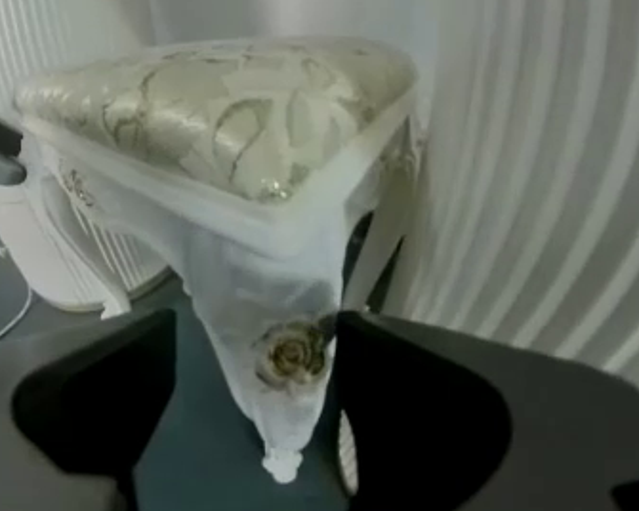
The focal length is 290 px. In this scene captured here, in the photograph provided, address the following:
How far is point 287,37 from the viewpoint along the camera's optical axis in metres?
0.436

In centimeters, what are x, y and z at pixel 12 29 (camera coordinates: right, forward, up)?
(-33.4, 13.3, 22.9)

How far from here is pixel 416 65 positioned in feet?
1.324

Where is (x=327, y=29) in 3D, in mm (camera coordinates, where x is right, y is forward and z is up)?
(33, 410, 389)

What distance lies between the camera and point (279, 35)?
0.440m

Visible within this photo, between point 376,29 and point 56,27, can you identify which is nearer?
point 56,27

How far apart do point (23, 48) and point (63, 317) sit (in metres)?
0.447

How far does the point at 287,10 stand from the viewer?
402 mm

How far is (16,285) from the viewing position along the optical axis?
413 mm

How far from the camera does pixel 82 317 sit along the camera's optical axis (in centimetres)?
40.4

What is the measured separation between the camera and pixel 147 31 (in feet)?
0.891

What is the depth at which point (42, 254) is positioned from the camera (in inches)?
12.25

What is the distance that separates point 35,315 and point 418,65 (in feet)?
2.703

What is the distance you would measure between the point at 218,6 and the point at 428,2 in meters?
0.419

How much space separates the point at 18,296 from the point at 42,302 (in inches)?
3.06

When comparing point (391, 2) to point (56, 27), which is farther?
point (391, 2)
